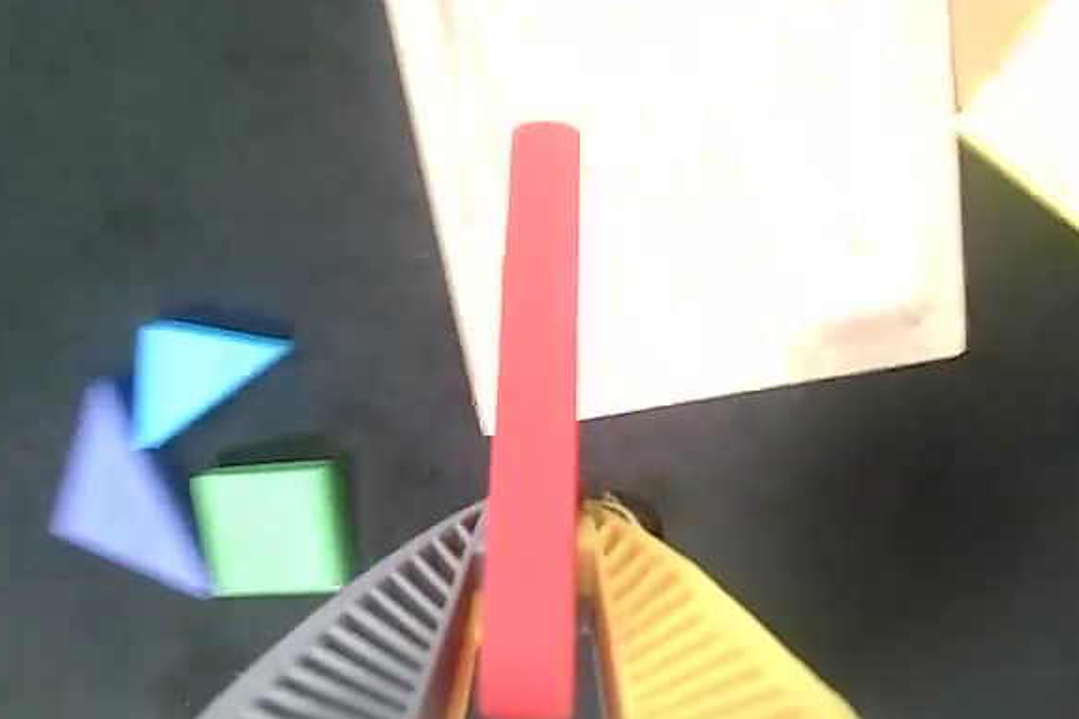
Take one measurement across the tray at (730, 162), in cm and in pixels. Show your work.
Real size ≈ 12.1 cm
Opposite edges: (428, 194), (956, 165)
Size in the image = √((956 - 428)² + (194 - 165)²) = 529 px
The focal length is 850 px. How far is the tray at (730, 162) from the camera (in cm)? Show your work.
Distance from the camera = focal length · real size / size in the image = 850 · 12.1 / 529 = 19.4 cm
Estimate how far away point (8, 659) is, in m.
0.250
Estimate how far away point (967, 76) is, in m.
0.188
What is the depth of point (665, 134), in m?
0.195
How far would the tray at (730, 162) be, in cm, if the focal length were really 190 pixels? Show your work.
Distance from the camera = focal length · real size / size in the image = 190 · 12.1 / 529 = 4.3 cm
